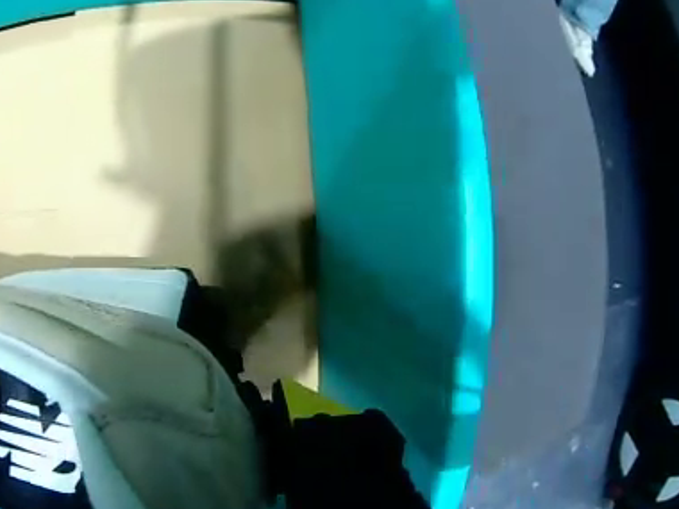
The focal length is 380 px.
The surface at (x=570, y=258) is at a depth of 27.5 cm.
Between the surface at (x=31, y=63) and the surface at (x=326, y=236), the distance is 21.2 cm.
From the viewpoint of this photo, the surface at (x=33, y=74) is 15.3 cm away.
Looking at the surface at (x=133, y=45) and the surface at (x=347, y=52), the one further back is the surface at (x=133, y=45).
